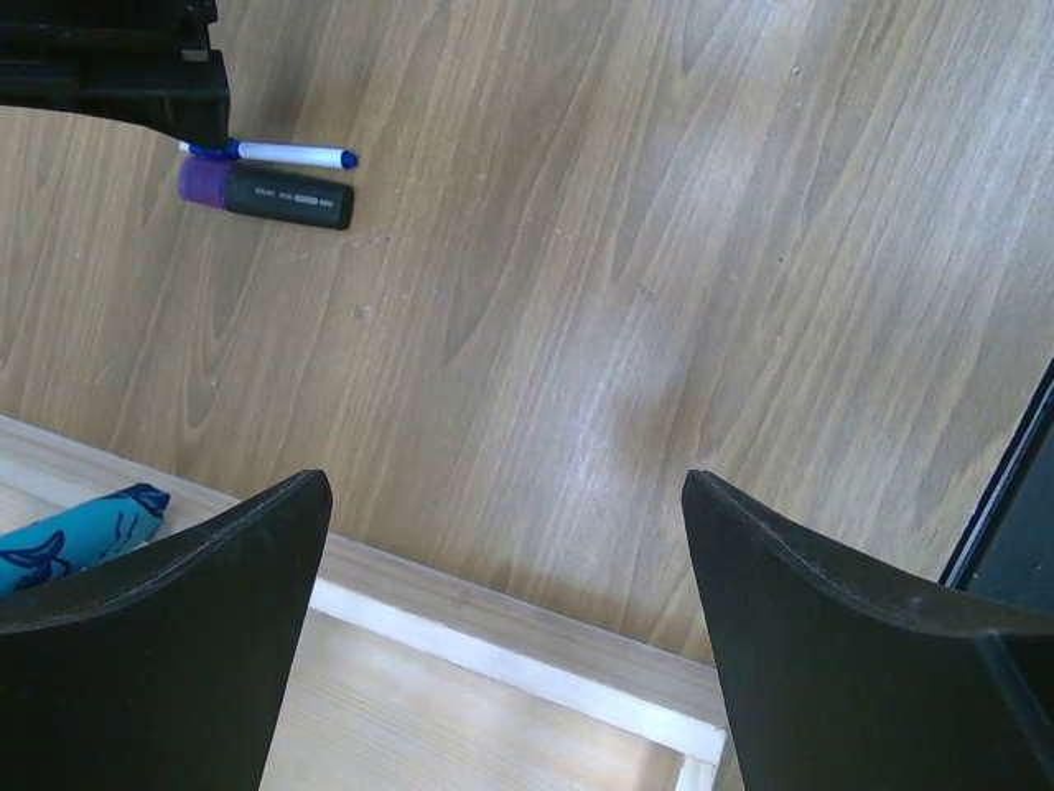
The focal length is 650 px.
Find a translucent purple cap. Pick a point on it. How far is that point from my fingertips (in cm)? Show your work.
Where the fingertips would meet: pixel (503, 485), depth ≈ 14.9 cm
Translucent purple cap: pixel (203, 177), depth ≈ 35.7 cm
Ahead = object depth - fingertip depth = 35.7 - 14.9 = 20.8 cm
Right of the fingertips ≈ -17.7 cm
Down from the fingertips ≈ -14.5 cm
Total distance = √(ahead² + right² + down²) = √(20.8² + (-17.7)² + (-14.5)²) = 30.9 cm
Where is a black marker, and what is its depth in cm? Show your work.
Position in the image: (239, 188)
Edges: (261, 216), (269, 170)
Size in the image = √((269 - 261)² + (216 - 170)²) = 47 px
Real size ≈ 2.5 cm
Distance = focal length · real size / size in the image = 650 · 2.5 / 47 = 34.6 cm
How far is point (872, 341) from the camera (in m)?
0.28
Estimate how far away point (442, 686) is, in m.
0.34
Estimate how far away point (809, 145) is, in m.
0.28
